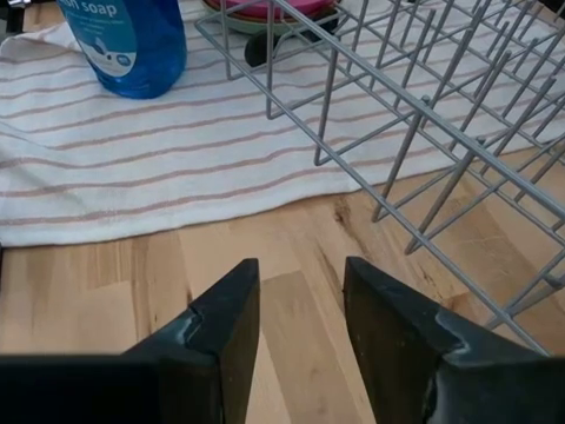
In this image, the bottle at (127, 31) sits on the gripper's left.
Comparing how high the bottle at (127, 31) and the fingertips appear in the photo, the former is higher.
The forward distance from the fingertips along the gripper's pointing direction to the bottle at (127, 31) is 0.29m.
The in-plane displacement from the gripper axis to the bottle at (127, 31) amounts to 0.14m to the left and 0.09m up.
